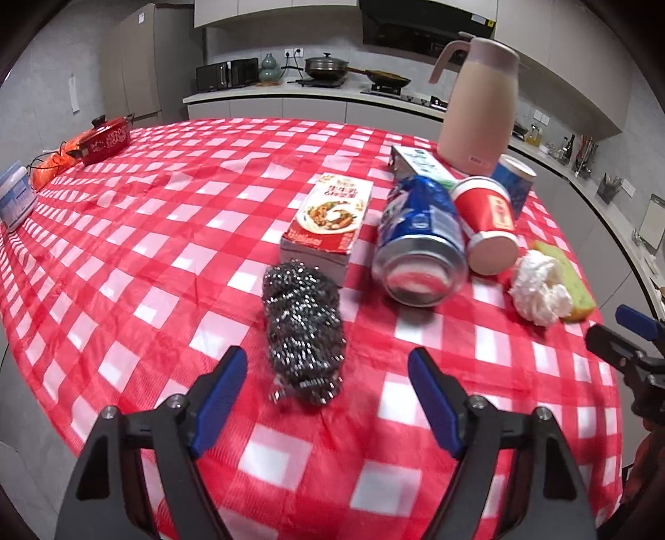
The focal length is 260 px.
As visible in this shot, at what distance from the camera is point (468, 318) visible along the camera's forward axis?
6.86 inches

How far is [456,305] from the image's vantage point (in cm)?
18.2

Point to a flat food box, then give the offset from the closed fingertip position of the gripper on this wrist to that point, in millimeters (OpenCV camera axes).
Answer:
(328, 216), offset (4, -86, 61)

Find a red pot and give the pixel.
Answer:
[104, 139]

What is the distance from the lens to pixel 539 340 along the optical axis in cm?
16.0

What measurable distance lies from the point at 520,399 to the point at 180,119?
2.474 meters

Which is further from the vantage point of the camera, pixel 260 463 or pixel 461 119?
pixel 461 119

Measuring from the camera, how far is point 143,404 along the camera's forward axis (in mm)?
117

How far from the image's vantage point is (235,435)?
0.116 metres

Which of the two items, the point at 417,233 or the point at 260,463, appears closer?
the point at 260,463

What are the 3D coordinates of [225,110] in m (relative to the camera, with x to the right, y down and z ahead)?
(-0.735, -1.290, 1.468)

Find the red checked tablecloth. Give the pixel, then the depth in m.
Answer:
(166,258), 0.199 m

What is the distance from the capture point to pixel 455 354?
15.4 cm

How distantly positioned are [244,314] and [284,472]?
4.15 inches

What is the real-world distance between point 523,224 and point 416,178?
232mm

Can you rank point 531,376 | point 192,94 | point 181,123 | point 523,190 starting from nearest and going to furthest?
point 531,376 → point 523,190 → point 181,123 → point 192,94

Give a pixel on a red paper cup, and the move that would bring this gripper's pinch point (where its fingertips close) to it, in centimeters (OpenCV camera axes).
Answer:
[486, 220], offset (14.0, -8.9, 5.2)

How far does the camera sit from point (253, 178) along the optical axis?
11.50 inches

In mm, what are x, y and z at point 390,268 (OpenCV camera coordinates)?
(40, -9, 152)

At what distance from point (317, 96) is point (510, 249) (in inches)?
65.39

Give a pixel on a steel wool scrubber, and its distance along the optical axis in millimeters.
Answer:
(304, 328), 122 millimeters

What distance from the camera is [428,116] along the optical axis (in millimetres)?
1234

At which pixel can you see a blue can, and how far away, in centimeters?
(420, 245), 13.9 centimeters
